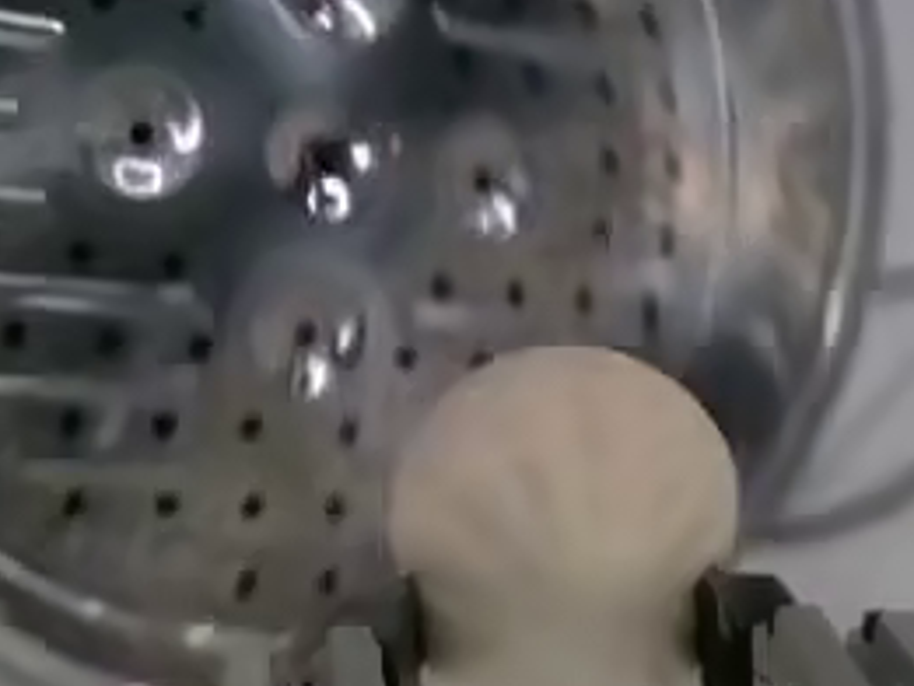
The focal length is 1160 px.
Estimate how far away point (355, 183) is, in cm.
34.3
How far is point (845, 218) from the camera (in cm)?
32.7
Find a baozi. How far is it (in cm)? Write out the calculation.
Location: (558, 523)
Edges: (390, 528), (737, 528)
Size in pixels = 737 - 390 = 347 px
Real size: about 7.1 cm
Distance = focal length * real size / size in pixels = 1160 * 7.1 / 347 = 23.7 cm
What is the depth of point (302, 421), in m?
0.343
